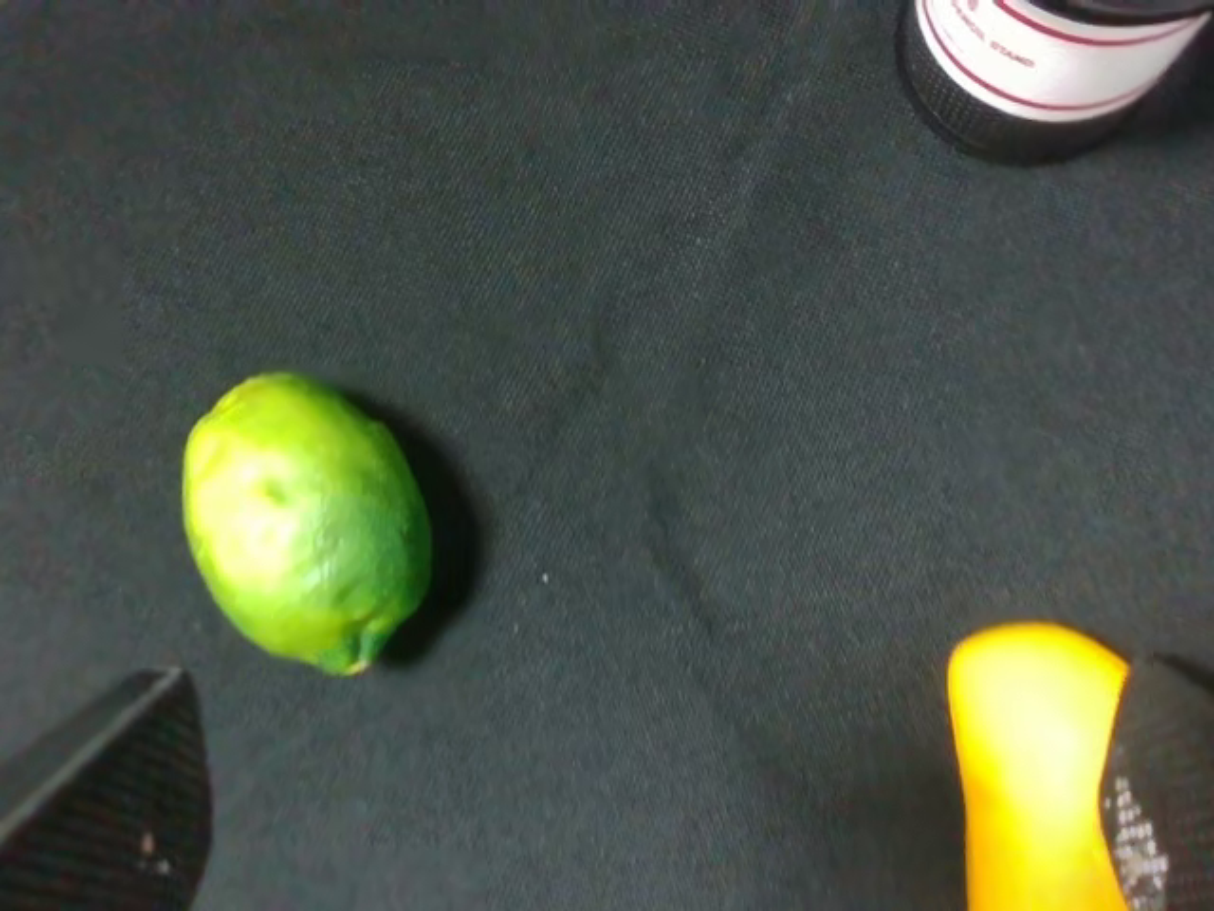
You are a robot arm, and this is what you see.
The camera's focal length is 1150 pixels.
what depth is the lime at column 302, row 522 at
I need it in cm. 29.7 cm.
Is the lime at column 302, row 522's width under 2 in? No.
